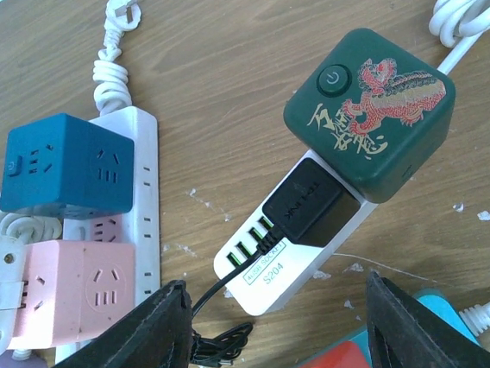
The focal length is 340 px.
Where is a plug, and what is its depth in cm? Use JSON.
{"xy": [79, 282], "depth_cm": 20.1}
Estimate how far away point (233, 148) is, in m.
0.27
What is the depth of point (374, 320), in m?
0.07
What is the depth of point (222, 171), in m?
0.27
